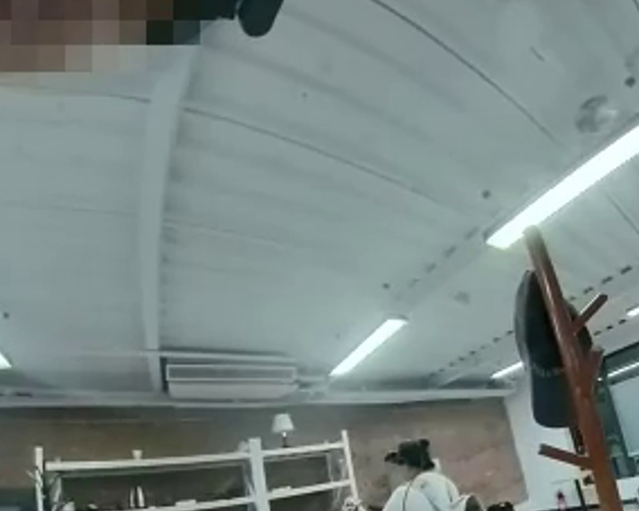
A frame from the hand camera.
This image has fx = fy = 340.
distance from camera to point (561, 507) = 3407 millimeters.
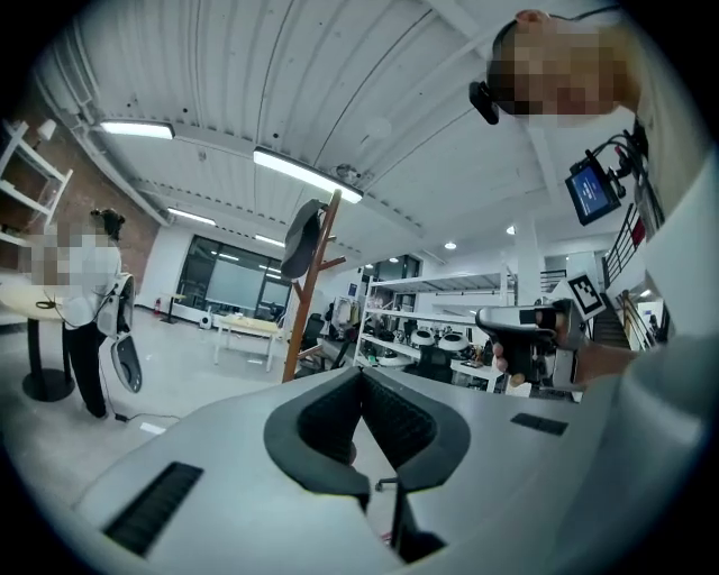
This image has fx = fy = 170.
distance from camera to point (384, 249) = 3599 millimeters.
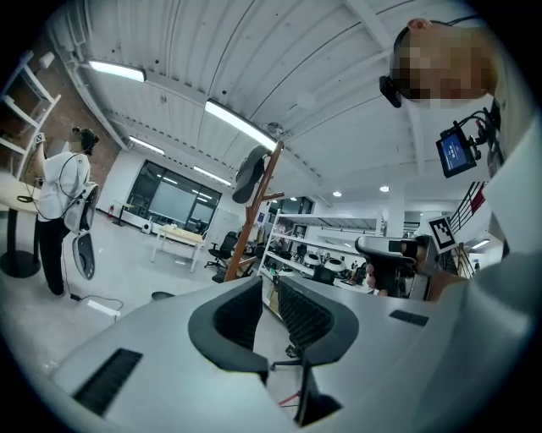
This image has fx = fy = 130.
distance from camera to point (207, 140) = 2493 millimeters.
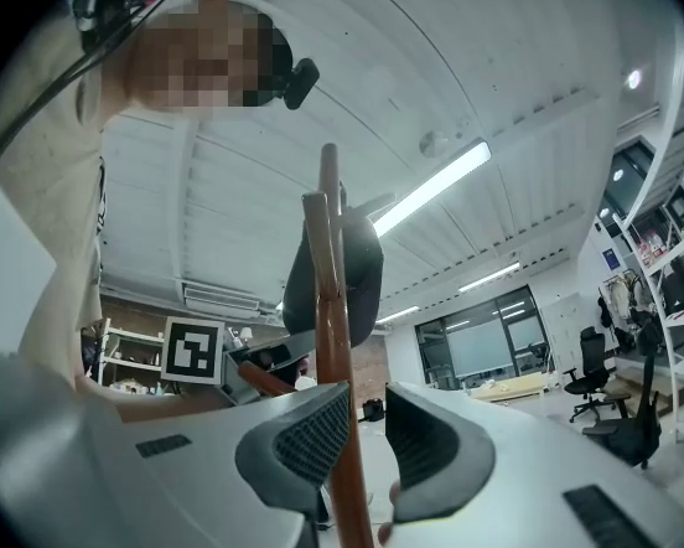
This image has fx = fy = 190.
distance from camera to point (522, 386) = 1438 millimeters.
